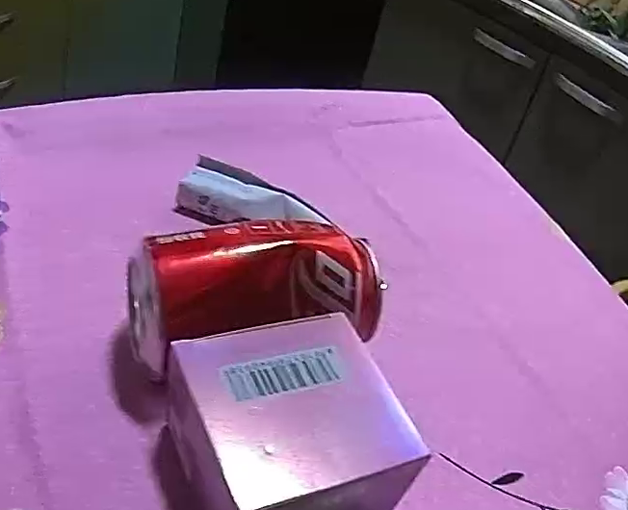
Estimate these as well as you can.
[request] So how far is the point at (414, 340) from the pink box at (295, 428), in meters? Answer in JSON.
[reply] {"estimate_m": 0.145}
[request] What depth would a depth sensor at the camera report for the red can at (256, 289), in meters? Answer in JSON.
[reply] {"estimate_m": 0.250}
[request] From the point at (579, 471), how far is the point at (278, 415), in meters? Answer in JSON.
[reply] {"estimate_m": 0.185}
